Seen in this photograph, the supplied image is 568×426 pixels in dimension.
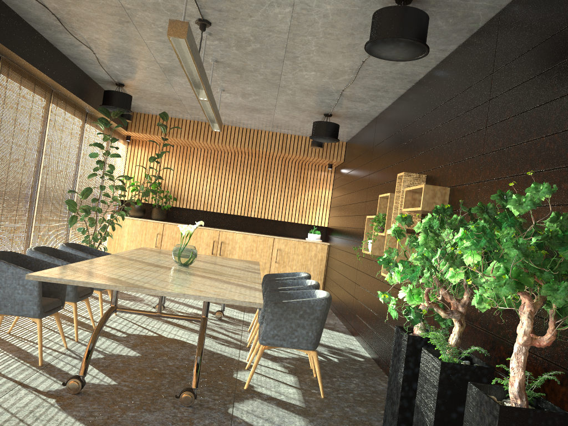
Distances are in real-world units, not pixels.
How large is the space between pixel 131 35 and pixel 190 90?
224cm

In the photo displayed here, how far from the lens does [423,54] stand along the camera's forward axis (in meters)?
3.93

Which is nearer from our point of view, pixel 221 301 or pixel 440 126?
pixel 221 301

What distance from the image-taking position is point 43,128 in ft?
23.0

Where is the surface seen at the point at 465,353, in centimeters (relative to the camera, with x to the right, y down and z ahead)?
(118, 91, 320)

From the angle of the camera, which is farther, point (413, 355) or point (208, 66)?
point (208, 66)

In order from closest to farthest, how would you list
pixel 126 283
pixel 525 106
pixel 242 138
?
pixel 525 106 → pixel 126 283 → pixel 242 138

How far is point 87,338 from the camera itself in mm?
5523

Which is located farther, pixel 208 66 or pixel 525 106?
pixel 208 66

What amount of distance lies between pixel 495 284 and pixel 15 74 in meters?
6.10

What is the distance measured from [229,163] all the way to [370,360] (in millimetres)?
6586

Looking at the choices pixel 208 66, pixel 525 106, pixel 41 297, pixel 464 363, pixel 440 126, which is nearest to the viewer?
pixel 464 363

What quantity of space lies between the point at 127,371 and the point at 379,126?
5.10 meters

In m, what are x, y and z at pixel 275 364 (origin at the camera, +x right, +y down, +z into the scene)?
(-0.09, 1.69, 5.48)

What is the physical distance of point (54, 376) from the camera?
4.23 metres

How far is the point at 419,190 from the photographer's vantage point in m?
4.85

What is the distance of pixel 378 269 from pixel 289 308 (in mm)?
2382

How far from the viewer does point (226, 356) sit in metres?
5.54

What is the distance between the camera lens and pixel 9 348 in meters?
4.82

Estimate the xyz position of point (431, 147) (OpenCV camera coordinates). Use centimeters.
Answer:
(154, -69, 513)

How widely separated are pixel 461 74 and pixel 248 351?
3.82m

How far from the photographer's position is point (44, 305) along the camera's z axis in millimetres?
4611

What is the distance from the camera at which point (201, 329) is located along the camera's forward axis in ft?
14.1
